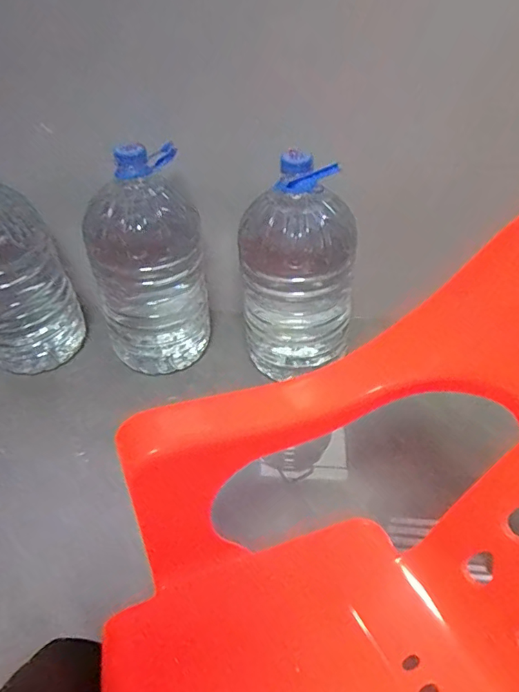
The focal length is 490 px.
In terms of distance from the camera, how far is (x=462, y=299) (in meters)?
0.419

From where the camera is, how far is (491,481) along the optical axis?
436mm

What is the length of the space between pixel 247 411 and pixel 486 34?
2.781 ft

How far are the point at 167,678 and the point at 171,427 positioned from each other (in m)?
0.258

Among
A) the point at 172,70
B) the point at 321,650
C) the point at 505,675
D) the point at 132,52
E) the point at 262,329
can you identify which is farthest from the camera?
the point at 262,329

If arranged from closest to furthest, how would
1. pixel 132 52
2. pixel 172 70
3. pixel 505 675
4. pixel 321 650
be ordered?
1. pixel 505 675
2. pixel 321 650
3. pixel 132 52
4. pixel 172 70

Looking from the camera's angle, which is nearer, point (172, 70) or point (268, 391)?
point (268, 391)

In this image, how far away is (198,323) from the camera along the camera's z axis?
3.553 ft

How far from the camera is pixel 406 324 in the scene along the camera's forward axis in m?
0.443

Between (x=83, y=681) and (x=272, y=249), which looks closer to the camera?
(x=83, y=681)

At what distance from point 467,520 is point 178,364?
0.778m

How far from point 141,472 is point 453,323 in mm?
287

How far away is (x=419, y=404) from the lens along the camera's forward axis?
96.7cm

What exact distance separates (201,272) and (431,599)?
28.95 inches

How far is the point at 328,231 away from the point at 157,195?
13.39 inches

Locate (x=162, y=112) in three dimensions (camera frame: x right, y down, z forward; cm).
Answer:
(-16.7, -40.2, 84.3)

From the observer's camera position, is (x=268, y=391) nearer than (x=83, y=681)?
Yes

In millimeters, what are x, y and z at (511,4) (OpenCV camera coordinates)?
(424, -574, 823)

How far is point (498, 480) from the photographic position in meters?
0.431

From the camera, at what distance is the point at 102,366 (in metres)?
1.173

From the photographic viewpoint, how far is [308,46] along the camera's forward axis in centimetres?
86.3

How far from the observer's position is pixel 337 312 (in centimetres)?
99.6

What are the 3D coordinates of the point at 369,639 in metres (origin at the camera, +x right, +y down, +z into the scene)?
(0.109, 0.292, 0.486)
